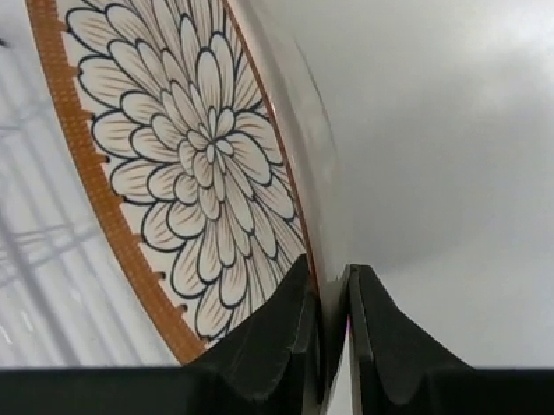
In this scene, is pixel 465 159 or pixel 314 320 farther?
pixel 465 159

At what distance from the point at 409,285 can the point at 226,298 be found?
19.5cm

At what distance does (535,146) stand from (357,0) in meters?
0.14

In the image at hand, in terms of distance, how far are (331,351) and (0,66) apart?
1.490 feet

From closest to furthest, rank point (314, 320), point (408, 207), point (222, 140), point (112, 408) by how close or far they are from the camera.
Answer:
point (112, 408) → point (314, 320) → point (222, 140) → point (408, 207)

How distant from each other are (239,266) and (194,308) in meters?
0.03

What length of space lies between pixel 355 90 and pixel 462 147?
7.9 centimetres

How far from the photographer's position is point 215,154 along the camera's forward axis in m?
0.20

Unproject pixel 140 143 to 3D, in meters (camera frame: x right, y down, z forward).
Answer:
(-0.052, -0.025, 0.218)

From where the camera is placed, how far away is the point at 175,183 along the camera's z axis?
21.5 centimetres

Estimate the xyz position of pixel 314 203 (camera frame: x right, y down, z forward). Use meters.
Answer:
(0.008, -0.001, 0.113)

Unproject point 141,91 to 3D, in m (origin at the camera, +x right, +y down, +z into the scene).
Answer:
(-0.050, -0.043, 0.209)

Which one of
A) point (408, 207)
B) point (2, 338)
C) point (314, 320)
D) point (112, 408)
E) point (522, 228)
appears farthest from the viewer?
point (2, 338)

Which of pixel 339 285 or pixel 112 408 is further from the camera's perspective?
pixel 339 285

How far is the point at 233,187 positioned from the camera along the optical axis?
19.5cm

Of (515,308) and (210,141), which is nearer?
(210,141)

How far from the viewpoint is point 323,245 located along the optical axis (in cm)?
11.5

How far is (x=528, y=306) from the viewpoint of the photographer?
1.113ft

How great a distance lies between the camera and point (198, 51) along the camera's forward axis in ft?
0.61

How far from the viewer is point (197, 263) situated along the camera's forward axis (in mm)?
216

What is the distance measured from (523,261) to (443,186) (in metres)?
0.07

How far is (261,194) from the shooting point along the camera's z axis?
0.611 ft

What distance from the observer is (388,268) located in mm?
373
